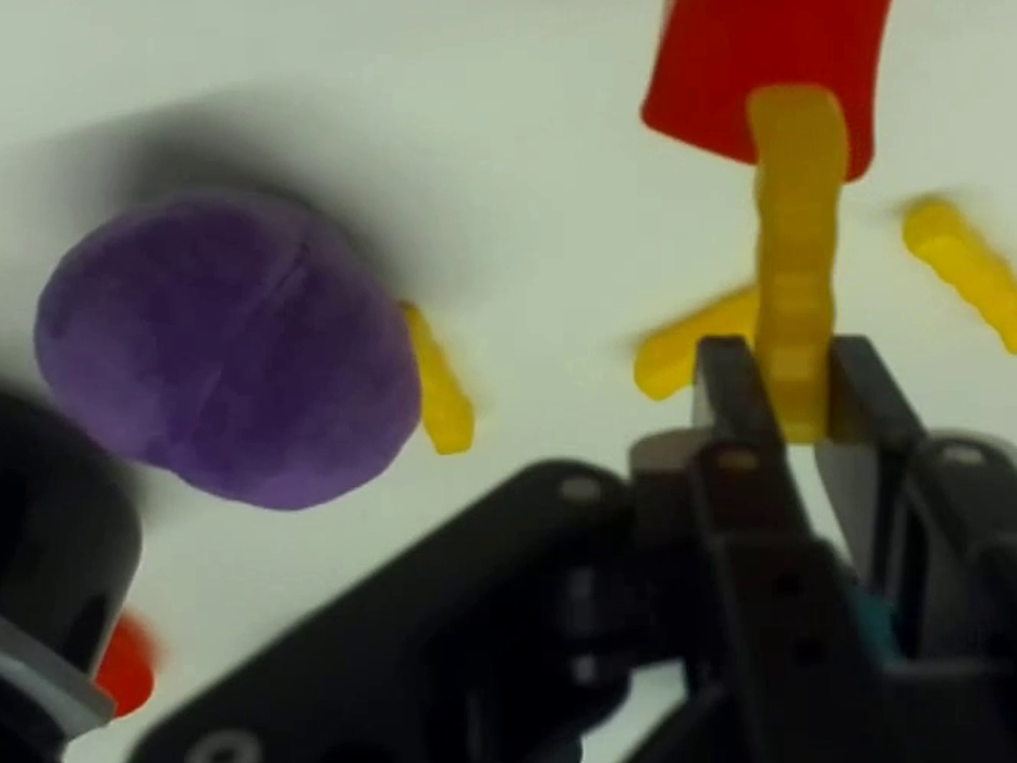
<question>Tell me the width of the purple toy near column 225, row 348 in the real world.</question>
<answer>8.7 cm</answer>
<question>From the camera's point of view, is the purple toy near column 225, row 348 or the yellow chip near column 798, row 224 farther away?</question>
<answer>the purple toy</answer>
